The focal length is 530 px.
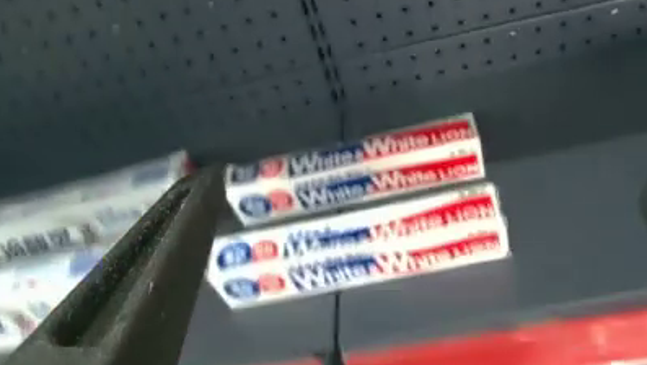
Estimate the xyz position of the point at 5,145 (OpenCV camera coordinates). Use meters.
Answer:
(-0.332, -0.037, 0.610)

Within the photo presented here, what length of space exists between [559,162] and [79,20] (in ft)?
1.44

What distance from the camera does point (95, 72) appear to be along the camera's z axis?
1.799 feet

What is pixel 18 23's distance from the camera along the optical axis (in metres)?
0.52

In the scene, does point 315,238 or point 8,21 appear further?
point 8,21

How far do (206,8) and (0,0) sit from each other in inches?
6.86

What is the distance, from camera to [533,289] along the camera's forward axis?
0.34 m

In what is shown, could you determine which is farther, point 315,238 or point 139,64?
point 139,64

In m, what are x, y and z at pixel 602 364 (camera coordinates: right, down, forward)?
(0.180, 0.117, 0.317)

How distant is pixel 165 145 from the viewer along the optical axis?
60.5cm

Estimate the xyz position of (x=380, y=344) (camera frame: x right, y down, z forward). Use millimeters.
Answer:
(39, 108, 347)

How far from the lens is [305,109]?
57.2 centimetres

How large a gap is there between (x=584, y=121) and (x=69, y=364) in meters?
0.46

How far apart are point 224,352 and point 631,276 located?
0.935 feet

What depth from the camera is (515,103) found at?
489 millimetres

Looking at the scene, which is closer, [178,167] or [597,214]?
[597,214]

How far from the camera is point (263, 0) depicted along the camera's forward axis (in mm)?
493

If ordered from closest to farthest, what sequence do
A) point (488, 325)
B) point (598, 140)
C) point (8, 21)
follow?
1. point (488, 325)
2. point (598, 140)
3. point (8, 21)

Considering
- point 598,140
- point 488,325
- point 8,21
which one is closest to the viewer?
point 488,325

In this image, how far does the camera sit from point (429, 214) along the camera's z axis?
0.36m

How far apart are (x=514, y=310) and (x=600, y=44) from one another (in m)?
0.32

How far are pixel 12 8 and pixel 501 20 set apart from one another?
0.44 meters

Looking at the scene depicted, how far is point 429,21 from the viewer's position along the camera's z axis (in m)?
0.50
